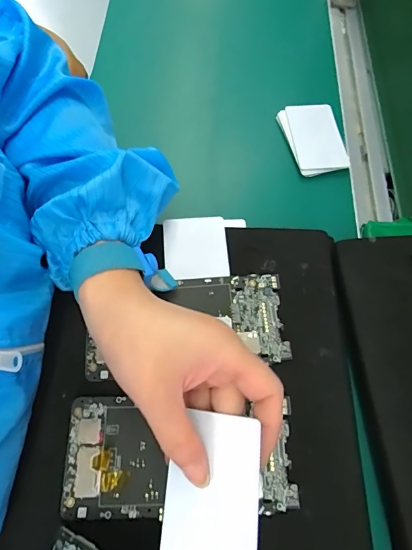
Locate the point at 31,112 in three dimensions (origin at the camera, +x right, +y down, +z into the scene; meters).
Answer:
(-0.131, -0.123, 0.272)

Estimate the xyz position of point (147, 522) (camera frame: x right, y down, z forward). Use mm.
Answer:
(-38, 159, 275)

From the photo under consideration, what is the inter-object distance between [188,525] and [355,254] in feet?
0.78

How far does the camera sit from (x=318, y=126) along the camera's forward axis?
410 millimetres

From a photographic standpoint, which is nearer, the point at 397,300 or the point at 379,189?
the point at 397,300

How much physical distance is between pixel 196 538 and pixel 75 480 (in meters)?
0.10

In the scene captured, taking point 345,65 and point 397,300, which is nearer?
point 397,300

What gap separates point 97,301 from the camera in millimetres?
223

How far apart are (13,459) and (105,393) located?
67mm

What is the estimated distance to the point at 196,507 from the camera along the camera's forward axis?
229mm

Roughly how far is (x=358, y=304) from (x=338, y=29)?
403 mm

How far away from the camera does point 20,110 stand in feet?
0.88

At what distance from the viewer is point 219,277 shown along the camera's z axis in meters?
0.33

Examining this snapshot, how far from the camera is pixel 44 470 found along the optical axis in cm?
28.3

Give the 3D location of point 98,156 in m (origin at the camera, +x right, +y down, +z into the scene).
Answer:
(-0.073, -0.082, 0.251)

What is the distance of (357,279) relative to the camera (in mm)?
331

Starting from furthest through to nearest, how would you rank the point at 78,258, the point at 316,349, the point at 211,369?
the point at 316,349
the point at 78,258
the point at 211,369

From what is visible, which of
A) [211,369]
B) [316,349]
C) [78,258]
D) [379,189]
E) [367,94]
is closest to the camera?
[211,369]

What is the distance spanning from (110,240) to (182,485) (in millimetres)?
148

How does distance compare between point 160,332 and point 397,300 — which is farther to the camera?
point 397,300

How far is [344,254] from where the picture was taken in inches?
13.40

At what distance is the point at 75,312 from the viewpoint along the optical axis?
0.32m

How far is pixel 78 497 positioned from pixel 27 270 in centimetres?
15.4
